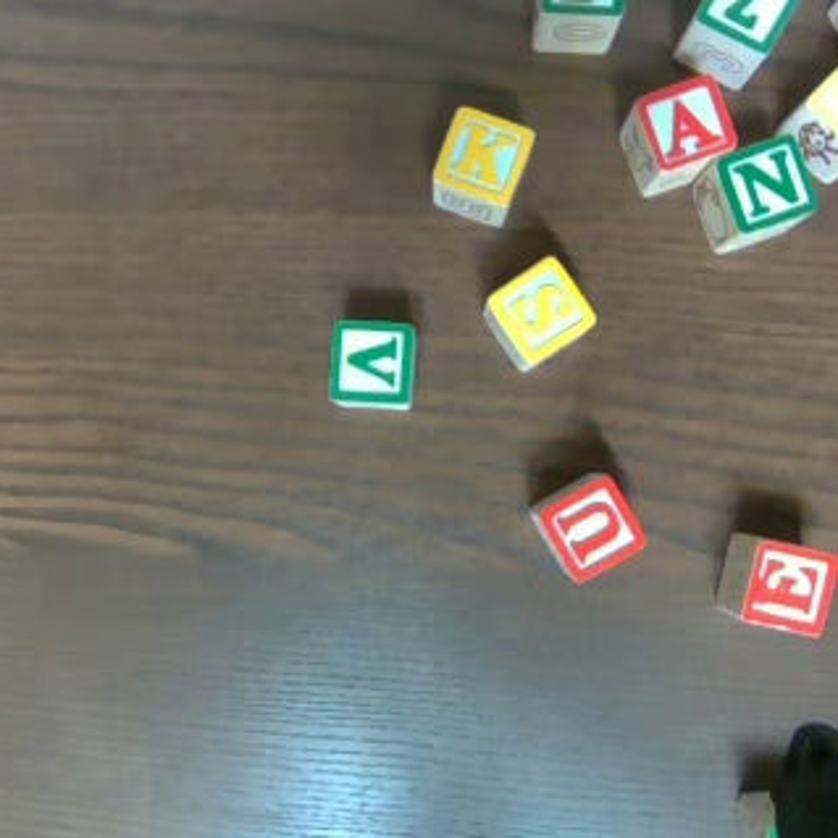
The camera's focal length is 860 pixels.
Looking from the camera, should the label 'the green block at pixel [376, 345] is on the right of the yellow-faced cube at pixel [539, 313]' be rejected?
A) no
B) yes
-> B)
If the green block at pixel [376, 345] got shoved toward the yellow-faced cube at pixel [539, 313], would it move to the right from the camera's view?
A) yes
B) no
-> A)
